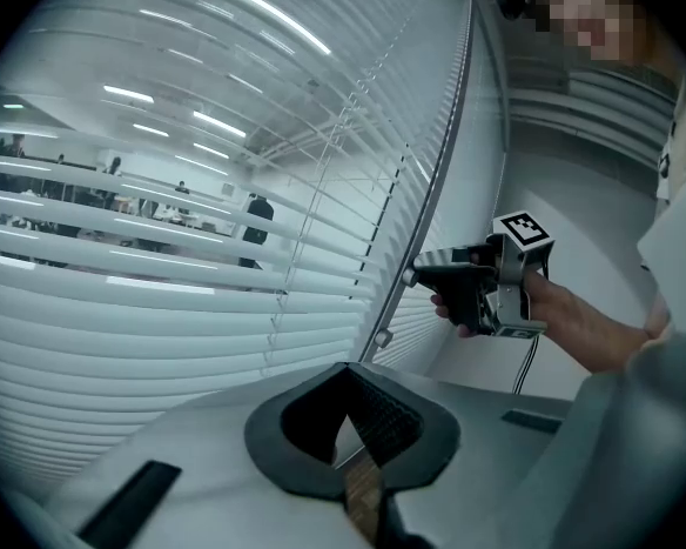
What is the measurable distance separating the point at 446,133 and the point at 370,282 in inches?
11.09

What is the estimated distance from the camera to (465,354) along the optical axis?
1.092 metres

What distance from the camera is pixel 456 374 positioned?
1105 mm

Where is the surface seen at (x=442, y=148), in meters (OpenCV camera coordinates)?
(0.159, -0.203, 0.228)

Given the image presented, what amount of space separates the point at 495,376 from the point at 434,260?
141.8cm

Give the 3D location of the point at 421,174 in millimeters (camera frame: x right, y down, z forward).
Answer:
(116, -150, 232)

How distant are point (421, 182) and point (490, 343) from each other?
1368 mm

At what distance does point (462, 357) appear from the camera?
110.3 cm

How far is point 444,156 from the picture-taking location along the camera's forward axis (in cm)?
23.1

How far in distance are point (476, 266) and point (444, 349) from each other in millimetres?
1327

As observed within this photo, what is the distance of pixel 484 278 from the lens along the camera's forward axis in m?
0.180

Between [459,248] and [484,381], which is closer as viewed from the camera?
[459,248]

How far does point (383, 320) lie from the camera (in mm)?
267

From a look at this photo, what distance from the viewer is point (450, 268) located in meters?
0.195

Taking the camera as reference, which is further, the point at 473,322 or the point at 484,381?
the point at 484,381

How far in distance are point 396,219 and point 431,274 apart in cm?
9.1

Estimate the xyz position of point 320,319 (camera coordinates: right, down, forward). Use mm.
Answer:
(-28, 55, 215)

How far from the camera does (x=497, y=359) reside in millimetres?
950

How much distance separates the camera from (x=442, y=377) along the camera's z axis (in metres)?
1.163

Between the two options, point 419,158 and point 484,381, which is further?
point 484,381

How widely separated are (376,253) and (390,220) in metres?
0.050
